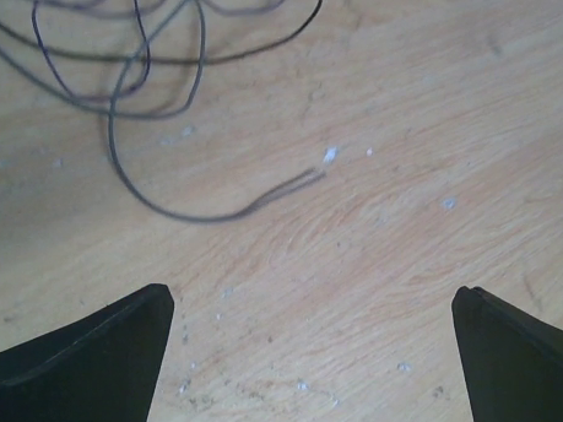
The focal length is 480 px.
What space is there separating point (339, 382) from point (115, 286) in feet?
0.537

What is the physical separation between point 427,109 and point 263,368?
0.253 metres

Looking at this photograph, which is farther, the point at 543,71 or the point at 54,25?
the point at 543,71

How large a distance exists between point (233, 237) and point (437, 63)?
245mm

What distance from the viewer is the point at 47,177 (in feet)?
0.920

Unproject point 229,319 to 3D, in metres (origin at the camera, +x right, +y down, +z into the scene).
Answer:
(-0.033, 0.070, 0.307)

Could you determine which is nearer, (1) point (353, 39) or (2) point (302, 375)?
(2) point (302, 375)

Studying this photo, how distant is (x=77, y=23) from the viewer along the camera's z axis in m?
0.303

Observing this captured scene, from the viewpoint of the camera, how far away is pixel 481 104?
17.13 inches

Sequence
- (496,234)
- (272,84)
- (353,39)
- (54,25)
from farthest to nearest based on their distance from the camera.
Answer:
1. (496,234)
2. (353,39)
3. (272,84)
4. (54,25)

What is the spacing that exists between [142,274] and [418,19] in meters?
0.316

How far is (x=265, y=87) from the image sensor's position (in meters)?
0.348

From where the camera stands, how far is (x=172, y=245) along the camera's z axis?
11.85 inches

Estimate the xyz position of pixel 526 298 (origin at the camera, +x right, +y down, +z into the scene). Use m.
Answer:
(0.224, 0.080, 0.419)

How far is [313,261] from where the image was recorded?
33.9cm

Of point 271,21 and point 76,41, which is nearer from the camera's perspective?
point 76,41

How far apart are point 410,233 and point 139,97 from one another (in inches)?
8.71

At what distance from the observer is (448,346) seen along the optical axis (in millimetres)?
374

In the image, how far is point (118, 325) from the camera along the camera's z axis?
0.112m

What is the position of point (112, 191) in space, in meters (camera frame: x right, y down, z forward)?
(-0.100, -0.011, 0.293)

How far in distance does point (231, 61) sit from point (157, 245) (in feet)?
0.451

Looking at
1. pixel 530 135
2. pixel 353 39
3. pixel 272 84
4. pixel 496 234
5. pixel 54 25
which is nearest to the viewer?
pixel 54 25

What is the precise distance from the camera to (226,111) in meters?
0.332
